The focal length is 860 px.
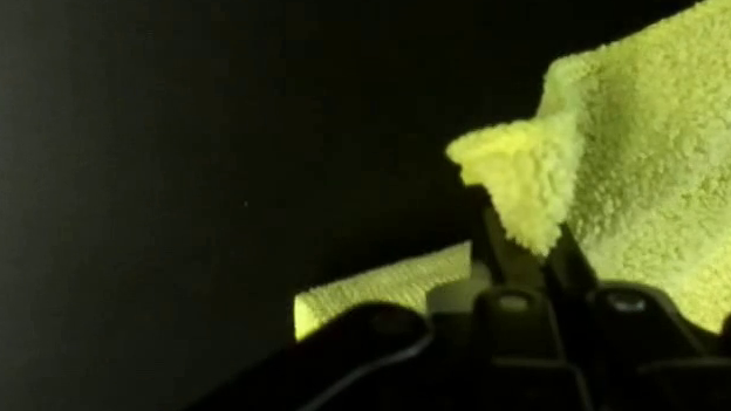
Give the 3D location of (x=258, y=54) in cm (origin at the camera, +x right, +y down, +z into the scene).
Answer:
(-3.0, -4.2, 23.8)

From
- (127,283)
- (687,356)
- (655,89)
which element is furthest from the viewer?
(127,283)

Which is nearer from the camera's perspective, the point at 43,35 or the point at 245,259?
the point at 43,35

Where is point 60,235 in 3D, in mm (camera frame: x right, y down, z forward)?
(-88, 9, 250)

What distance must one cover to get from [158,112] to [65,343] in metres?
0.077

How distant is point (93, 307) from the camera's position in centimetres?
25.8

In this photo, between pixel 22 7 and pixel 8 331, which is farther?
pixel 8 331

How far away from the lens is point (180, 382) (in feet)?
0.880

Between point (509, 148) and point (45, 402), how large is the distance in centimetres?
17.8

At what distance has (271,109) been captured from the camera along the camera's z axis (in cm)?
24.4

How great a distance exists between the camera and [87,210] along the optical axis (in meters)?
0.248

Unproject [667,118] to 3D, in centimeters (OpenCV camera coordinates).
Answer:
(5.6, -1.6, 16.0)

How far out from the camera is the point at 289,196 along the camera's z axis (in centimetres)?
25.2

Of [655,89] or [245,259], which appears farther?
[245,259]

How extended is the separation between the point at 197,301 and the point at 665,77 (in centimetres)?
15.5

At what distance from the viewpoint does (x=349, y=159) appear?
0.822 feet

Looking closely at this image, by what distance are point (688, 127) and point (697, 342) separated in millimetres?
54

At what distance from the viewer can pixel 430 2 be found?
23.8cm

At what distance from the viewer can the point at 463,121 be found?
25.0cm

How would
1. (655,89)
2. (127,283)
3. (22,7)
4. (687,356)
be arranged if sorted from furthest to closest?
(127,283) → (22,7) → (655,89) → (687,356)

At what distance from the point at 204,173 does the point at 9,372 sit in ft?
0.281

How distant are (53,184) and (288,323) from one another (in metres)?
0.080

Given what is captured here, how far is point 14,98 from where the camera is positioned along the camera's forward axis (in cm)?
23.6
